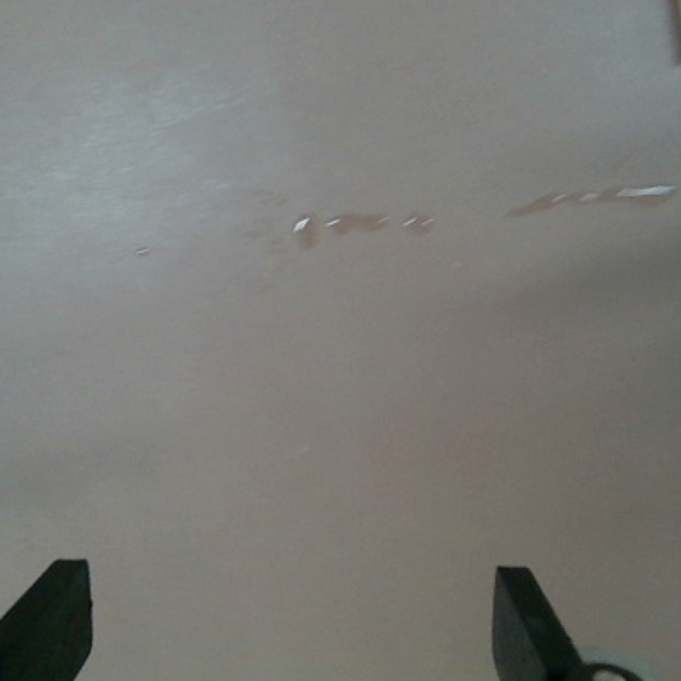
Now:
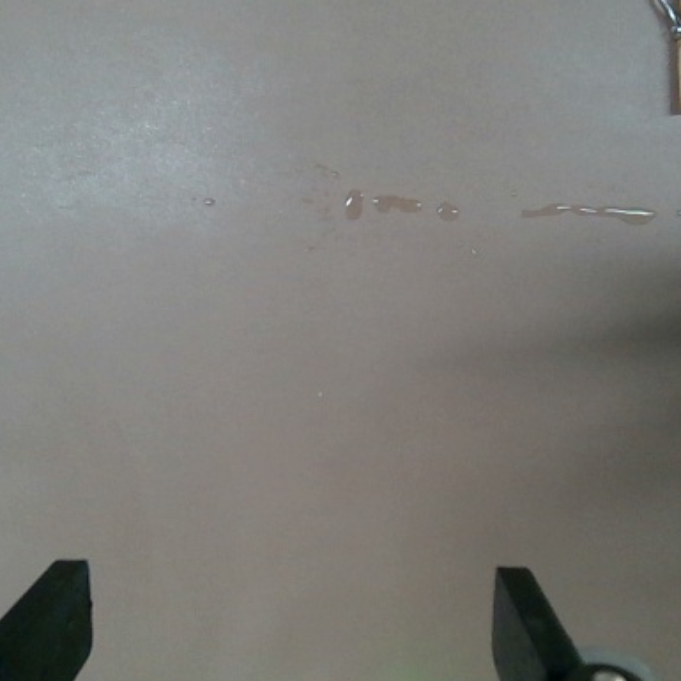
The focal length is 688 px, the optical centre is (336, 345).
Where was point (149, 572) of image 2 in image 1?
[151, 658]
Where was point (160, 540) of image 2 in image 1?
[156, 624]
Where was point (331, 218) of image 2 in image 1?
[284, 250]
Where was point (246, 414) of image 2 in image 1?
[226, 481]
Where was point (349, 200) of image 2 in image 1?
[301, 227]
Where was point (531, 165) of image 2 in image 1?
[512, 153]
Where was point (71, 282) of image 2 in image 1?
[11, 360]
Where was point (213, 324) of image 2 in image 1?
[171, 387]
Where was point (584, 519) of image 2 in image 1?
[635, 555]
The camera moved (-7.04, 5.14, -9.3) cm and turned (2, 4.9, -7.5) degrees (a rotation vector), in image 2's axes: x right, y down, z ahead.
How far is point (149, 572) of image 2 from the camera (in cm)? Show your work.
Same point in image 1: (151, 658)
Lens distortion: small
Corrected for the turn = (151, 658) rotated by (-2, -4.9, 7.5) degrees = (39, 665)
Shift in x = 39 − 149 = -110 px
Pixels from centre = 39 − 336 = -297 px
Depth = (focal length × move right − pixels from centre × move ahead) / shift = (688 × (-7.04) − (-297) × (-9.3)) / (-110) = (-4843.52 − 2762.1) / (-110) = -7605.62 / (-110) = 69.1 cm
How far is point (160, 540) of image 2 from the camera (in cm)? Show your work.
Same point in image 1: (156, 624)
Lens distortion: small
Corrected for the turn = (156, 624) rotated by (-2, -4.9, 7.5) degrees = (50, 630)
Shift in x = 50 − 160 = -110 px
Pixels from centre = 50 − 336 = -286 px
Depth = (focal length × move right − pixels from centre × move ahead) / shift = (688 × (-7.04) − (-286) × (-9.3)) / (-110) = (-4843.52 − 2659.8) / (-110) = -7503.32 / (-110) = 68.2 cm
